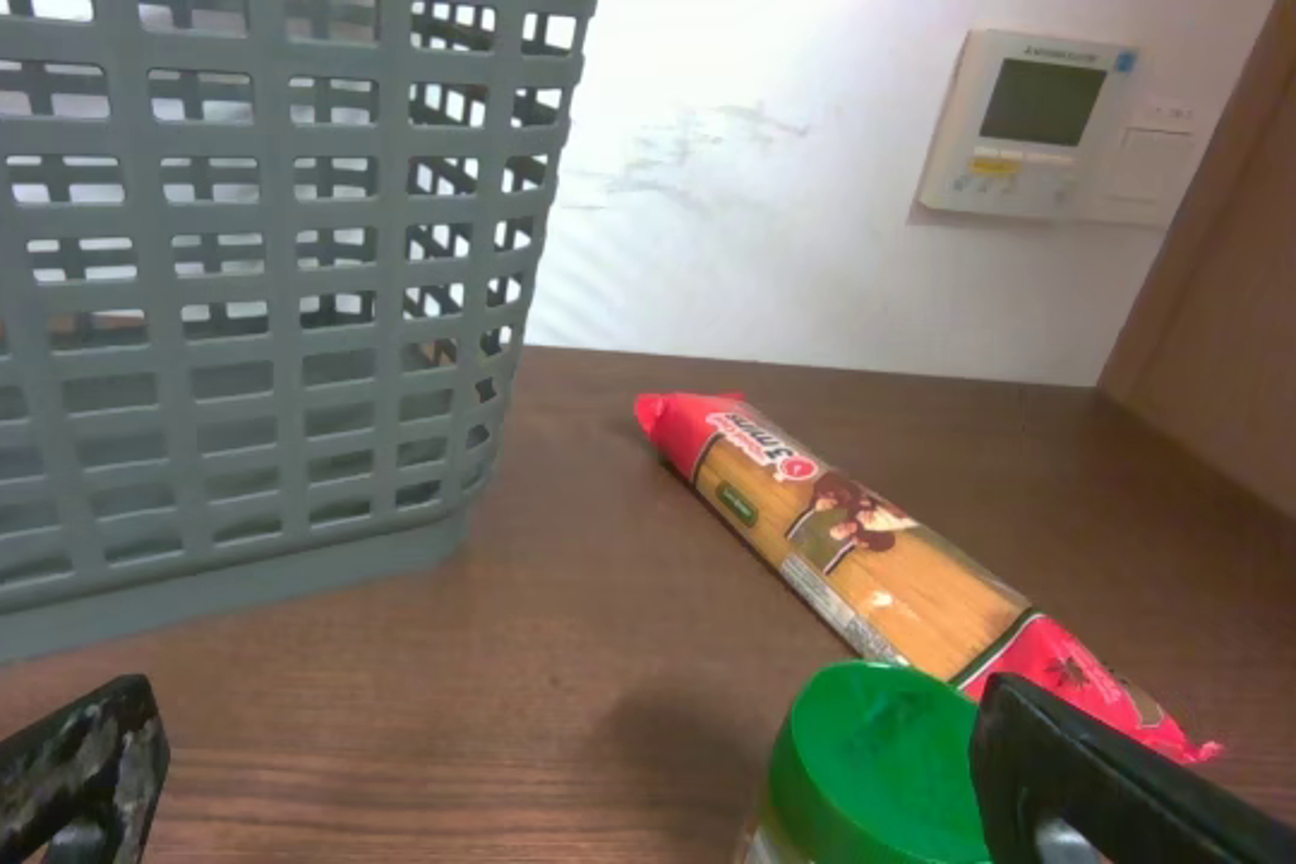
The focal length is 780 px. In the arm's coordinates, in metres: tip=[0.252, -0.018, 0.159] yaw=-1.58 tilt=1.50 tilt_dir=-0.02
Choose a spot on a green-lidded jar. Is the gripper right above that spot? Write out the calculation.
Green-lidded jar: pixel (896, 769)
Going straight down, the gripper lands: below the image
Error right in the image ≈ 0.094 m
Error up in the image ≈ 0.069 m
Image right, in the arm's axes = (cos(yaw), sin(yaw)) = (cos(-1.58), sin(-1.58)) = (-0.009, -1.000)
Image up, in the arm's axes = (-sin(yaw), cos(yaw)) = (1.000, -0.009)
Move = error right * image right + error up * image up = 0.094 * (-0.009, -1.000) + 0.069 * (1.000, -0.009) = (0.068, -0.095) m
New position = tip + move = (0.252, -0.018) + (0.068, -0.095) = (0.320, -0.113) m
Length of the move = sqrt(0.068^2 + (-0.095)^2) = 0.117 m
Lined up (within 0.02 m)? 0.117 >= 0.02, so no
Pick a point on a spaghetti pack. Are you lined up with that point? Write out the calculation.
Spaghetti pack: pixel (867, 541)
Going straight down, the gripper lands: below the image
Error right in the image ≈ 0.155 m
Error up in the image ≈ 0.235 m
Image right, in the arm's axes = (cos(yaw), sin(yaw)) = (cos(-1.58), sin(-1.58)) = (-0.009, -1.000)
Image up, in the arm's axes = (-sin(yaw), cos(yaw)) = (1.000, -0.009)
Move = error right * image right + error up * image up = 0.155 * (-0.009, -1.000) + 0.235 * (1.000, -0.009) = (0.234, -0.157) m
New position = tip + move = (0.252, -0.018) + (0.234, -0.157) = (0.486, -0.175) m
Length of the move = sqrt(0.234^2 + (-0.157)^2) = 0.282 m
Lined up (within 0.02 m)? 0.282 >= 0.02, so no
